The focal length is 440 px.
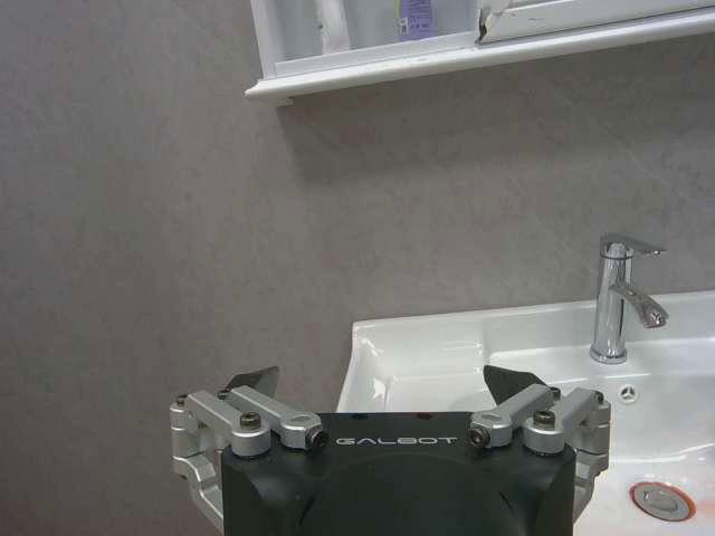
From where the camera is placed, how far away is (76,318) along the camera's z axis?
2.699 ft

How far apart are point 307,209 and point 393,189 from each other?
0.143m

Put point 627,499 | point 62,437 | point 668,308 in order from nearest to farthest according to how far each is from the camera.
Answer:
point 627,499 < point 668,308 < point 62,437

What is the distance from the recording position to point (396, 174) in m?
0.685

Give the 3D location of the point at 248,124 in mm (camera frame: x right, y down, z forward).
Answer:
(-173, -236, 688)

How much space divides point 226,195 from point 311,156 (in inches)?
6.21

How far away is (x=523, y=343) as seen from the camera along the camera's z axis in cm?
71.1

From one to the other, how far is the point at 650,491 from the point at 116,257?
0.899 m

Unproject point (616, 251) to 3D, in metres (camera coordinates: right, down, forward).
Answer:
(0.351, -0.031, 0.596)

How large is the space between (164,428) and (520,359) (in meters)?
0.686

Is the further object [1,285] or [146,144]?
[1,285]

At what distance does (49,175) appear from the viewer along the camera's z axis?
2.447 feet

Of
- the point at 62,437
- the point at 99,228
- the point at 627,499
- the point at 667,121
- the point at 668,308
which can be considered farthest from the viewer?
the point at 62,437

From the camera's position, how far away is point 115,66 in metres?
0.683

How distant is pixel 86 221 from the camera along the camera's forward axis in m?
0.763

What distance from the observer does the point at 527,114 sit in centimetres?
64.1

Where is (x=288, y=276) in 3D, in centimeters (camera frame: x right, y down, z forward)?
(-12.0, 0.3, 75.4)

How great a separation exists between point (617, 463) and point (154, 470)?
85.7 cm

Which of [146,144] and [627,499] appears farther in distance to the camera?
[146,144]

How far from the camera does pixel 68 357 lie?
85.0cm

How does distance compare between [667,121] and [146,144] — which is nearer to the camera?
[667,121]

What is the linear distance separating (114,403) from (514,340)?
2.532 feet

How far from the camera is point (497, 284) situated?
28.33 inches
